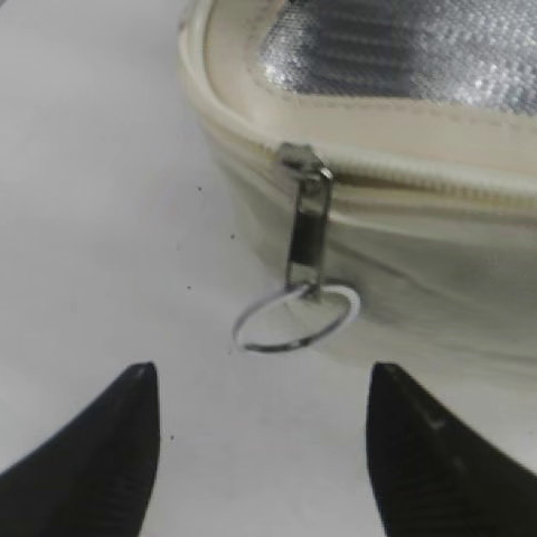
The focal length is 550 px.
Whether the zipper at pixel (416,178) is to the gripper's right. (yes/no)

Yes

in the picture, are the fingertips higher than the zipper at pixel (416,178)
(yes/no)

No

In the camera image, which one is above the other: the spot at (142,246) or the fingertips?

The spot at (142,246)

